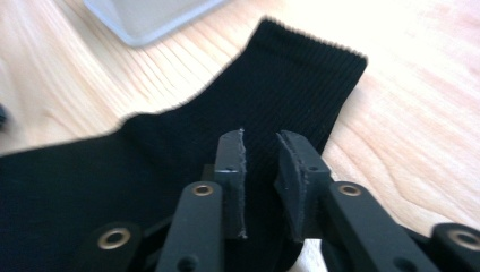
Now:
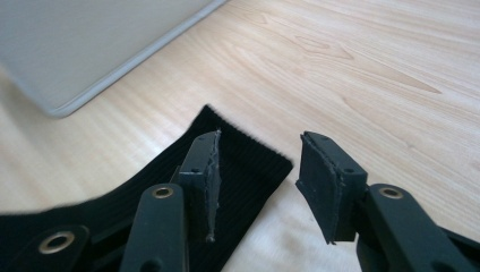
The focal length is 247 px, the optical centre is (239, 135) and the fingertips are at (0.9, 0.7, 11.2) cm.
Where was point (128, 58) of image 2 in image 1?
out of view
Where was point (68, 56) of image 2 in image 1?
out of view
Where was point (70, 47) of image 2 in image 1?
out of view
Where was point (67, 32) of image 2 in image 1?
out of view
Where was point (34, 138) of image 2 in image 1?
[108, 67]
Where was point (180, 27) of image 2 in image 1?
out of view
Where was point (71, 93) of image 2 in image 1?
[150, 21]
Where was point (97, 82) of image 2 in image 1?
[177, 14]
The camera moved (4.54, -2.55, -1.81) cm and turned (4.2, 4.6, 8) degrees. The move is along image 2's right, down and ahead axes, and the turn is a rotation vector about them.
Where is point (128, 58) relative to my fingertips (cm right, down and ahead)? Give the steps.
Same point in image 1: out of view, so can't triangulate
Depth by eye ≈ 22.5 cm
Right of the camera = (x - centre x) · depth / focal length = (128 - 239) · 22.5 / 247 = -10.1 cm
Down from the camera = (y - centre y) · depth / focal length = (58 - 135) · 22.5 / 247 = -7.0 cm
From the fingertips = (right, down, depth) - fingertips = (-10.1, -7.0, 22.5) - (0.9, 0.7, 11.2) = (-11.0, -7.7, 11.3) cm
Would closing now pinch that exact spot? no
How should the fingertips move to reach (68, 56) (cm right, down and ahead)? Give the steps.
Same point in image 1: out of view, so can't triangulate
Depth by eye ≈ 18.4 cm
Right of the camera ≈ -12.9 cm
Down from the camera ≈ -6.0 cm
From the fingertips = (right, down, depth) - fingertips = (-12.9, -6.0, 18.4) - (0.9, 0.7, 11.2) = (-13.8, -6.7, 7.2) cm
Would closing now pinch that exact spot? no
